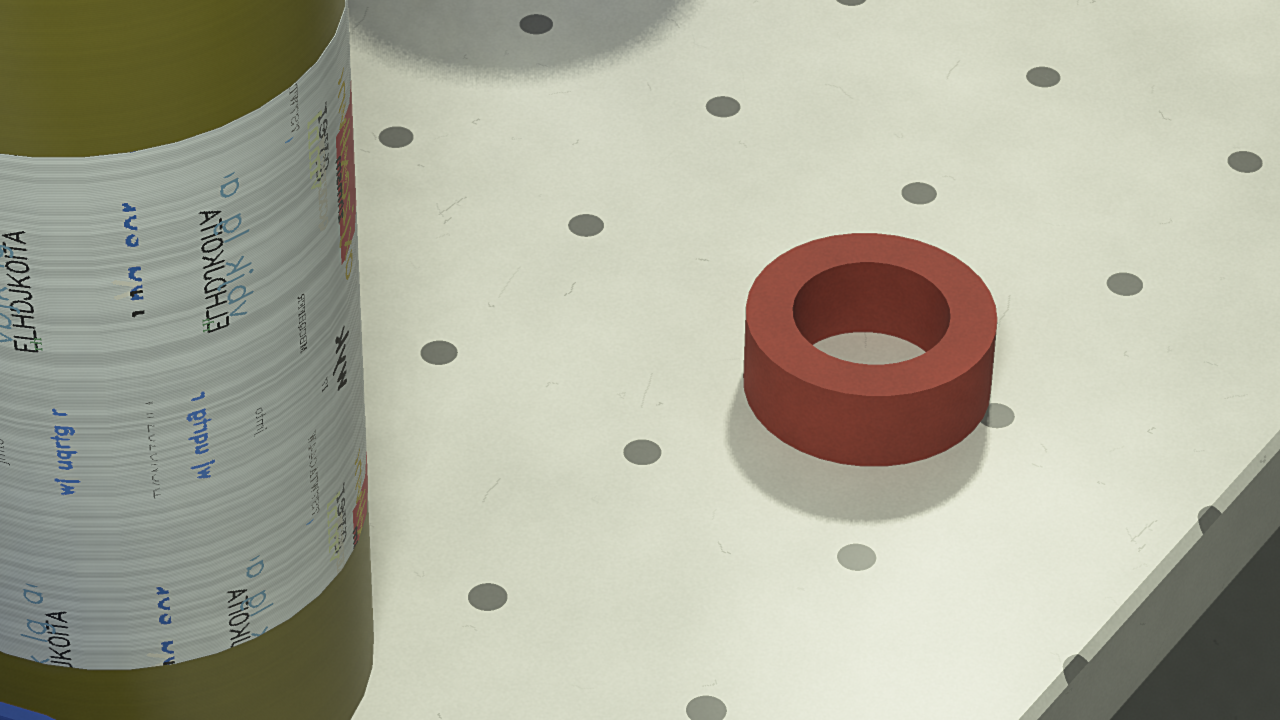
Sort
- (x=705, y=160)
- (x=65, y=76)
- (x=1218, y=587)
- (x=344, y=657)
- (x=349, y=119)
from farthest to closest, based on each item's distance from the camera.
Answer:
(x=705, y=160)
(x=1218, y=587)
(x=344, y=657)
(x=349, y=119)
(x=65, y=76)

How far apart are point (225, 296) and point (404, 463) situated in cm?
15.2

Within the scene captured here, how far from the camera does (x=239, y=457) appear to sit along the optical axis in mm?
718

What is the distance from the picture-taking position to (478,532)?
826 millimetres

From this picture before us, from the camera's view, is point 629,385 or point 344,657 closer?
point 344,657

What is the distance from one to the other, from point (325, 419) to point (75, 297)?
65 millimetres

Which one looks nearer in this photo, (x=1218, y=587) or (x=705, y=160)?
(x=1218, y=587)

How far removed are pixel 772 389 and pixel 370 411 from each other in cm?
8.2

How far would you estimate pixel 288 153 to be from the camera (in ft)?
2.255

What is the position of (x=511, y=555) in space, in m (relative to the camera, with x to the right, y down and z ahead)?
(-0.025, 0.038, 0.822)

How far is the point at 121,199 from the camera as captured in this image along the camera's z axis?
67.2 centimetres

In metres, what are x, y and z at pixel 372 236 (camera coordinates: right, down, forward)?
(-0.057, -0.026, 0.895)

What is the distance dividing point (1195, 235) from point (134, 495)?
0.280m

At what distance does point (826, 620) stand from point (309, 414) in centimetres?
13.1

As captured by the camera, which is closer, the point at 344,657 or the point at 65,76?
the point at 65,76

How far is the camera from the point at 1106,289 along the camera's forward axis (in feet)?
2.903

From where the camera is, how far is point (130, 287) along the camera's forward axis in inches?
26.94

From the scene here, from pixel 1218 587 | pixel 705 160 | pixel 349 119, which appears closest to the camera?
pixel 349 119

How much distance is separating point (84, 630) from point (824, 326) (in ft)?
0.652

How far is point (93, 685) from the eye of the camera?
743 millimetres

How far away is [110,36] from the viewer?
0.651m

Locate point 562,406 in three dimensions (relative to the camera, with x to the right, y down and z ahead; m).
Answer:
(-0.016, 0.009, 0.855)

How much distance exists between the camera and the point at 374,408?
0.854 metres
